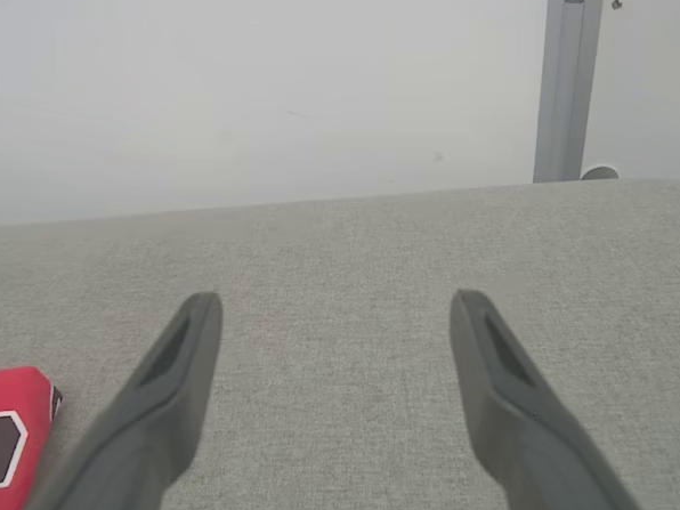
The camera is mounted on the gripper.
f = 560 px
> If I'm looking through this camera, how far away is pixel <531, 56>?
56.5 cm
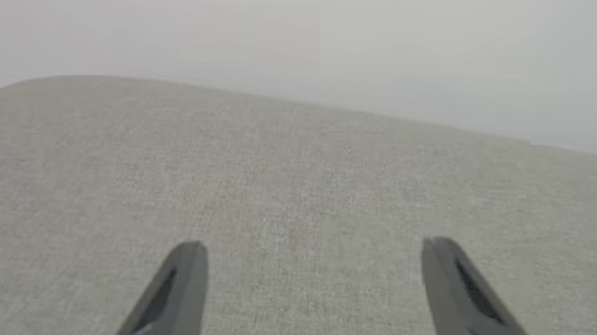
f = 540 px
> If I'm looking through this camera, how far away is pixel <445, 190>?
35.0 cm
